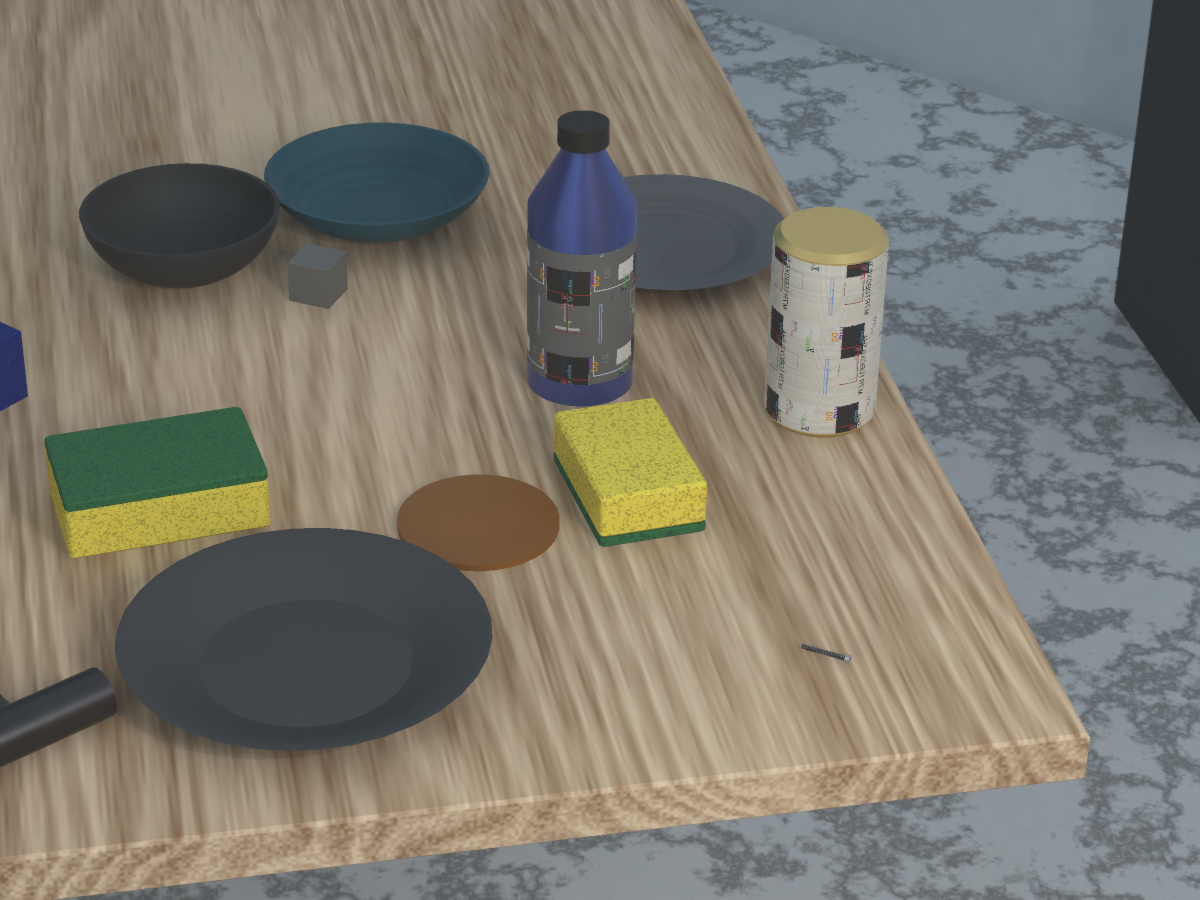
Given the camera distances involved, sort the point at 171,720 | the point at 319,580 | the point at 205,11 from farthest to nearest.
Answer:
the point at 205,11
the point at 319,580
the point at 171,720

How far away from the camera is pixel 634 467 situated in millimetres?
1578

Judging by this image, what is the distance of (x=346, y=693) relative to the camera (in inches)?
57.02

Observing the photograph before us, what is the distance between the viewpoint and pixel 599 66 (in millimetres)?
2097

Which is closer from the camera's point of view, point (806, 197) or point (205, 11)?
point (205, 11)

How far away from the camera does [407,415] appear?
1.68 m

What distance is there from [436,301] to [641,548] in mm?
300

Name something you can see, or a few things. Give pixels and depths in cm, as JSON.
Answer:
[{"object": "bolt", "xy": [827, 653], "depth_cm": 148.5}, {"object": "coaster", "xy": [480, 521], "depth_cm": 158.2}]

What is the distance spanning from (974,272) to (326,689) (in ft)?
8.04

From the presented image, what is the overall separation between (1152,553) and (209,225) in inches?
65.40

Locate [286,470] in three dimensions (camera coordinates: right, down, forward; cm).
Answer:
(-18.0, 1.2, 163.0)

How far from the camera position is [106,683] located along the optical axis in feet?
4.66

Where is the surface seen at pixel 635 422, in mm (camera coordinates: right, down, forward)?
(20, -16, 1618)

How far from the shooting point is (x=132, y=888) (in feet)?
4.49

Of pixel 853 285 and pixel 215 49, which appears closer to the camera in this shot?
pixel 853 285

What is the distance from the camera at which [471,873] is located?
9.051 feet

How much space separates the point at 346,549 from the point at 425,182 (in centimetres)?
45.1

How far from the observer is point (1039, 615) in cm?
313.4
